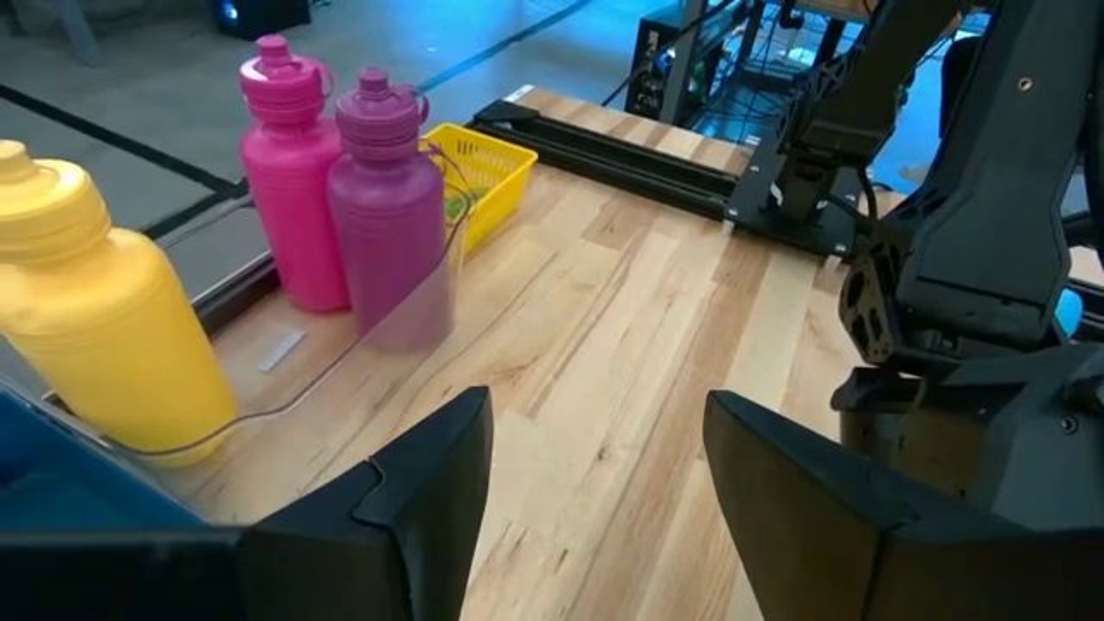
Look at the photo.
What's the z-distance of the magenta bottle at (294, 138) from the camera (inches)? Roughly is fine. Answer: 14 inches
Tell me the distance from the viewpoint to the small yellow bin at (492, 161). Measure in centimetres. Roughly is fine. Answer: 58 centimetres
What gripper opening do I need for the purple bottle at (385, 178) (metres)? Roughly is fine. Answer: 0.07 metres
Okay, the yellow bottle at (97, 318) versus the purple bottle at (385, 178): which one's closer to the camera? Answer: the yellow bottle
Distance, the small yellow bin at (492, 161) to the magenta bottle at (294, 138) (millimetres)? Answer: 254 millimetres
